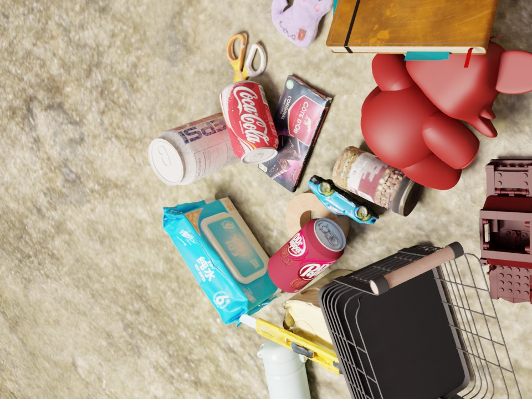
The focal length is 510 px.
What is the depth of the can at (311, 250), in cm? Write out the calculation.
Edges: (274, 284), (339, 226)
True size: about 12.0 cm
Size in the image = sqrt((339 - 274)^2 + (284 - 226)^2) = 87 px
Depth = focal length * true size / size in the image = 510 * 12.0 / 87 = 70.3 cm
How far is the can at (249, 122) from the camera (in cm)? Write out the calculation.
Edges: (237, 81), (260, 162)
True size: about 11.7 cm
Size in the image = sqrt((260 - 237)^2 + (162 - 81)^2) = 84 px
Depth = focal length * true size / size in the image = 510 * 11.7 / 84 = 71.0 cm
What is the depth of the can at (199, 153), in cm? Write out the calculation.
Edges: (150, 166), (229, 136)
True size: about 12.0 cm
Size in the image = sqrt((229 - 150)^2 + (166 - 136)^2) = 85 px
Depth = focal length * true size / size in the image = 510 * 12.0 / 85 = 72.0 cm
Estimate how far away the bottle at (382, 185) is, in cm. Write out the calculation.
Edges: (336, 160), (419, 198)
True size: about 11.6 cm
Size in the image = sqrt((419 - 336)^2 + (198 - 160)^2) = 91 px
Depth = focal length * true size / size in the image = 510 * 11.6 / 91 = 65.0 cm
